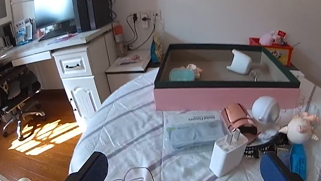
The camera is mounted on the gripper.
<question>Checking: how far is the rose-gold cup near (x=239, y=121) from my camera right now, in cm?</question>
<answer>Close to 25.3 cm.</answer>
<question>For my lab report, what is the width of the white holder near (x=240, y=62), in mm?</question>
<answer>49 mm wide.</answer>
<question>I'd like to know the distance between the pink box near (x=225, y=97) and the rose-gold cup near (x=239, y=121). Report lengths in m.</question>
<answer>My estimate is 0.081 m.</answer>
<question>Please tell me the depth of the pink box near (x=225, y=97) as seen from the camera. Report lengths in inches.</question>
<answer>12.8 in or so.</answer>
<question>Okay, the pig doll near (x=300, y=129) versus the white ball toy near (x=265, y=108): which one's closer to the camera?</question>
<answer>The pig doll is closer.</answer>
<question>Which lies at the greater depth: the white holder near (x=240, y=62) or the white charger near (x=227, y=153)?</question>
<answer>Farther: the white holder</answer>
